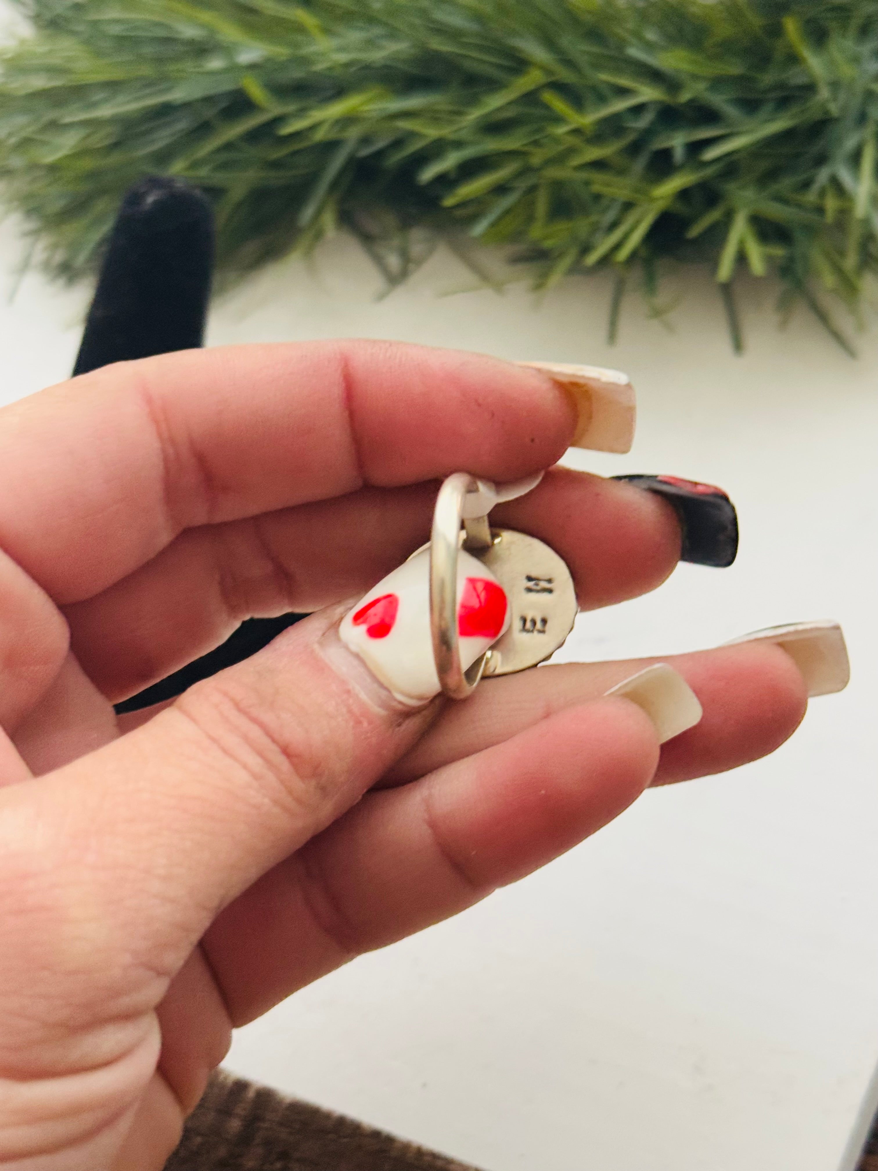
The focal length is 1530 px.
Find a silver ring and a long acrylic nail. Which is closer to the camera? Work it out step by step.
Silver ring: at (449, 582), depth ≈ 14.5 cm
Long acrylic nail: at (697, 517), depth ≈ 17.2 cm
Comparison: 14.5 < 17.2
Answer: silver ring
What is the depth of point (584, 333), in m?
0.227
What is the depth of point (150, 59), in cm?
23.0
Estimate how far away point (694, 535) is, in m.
0.174
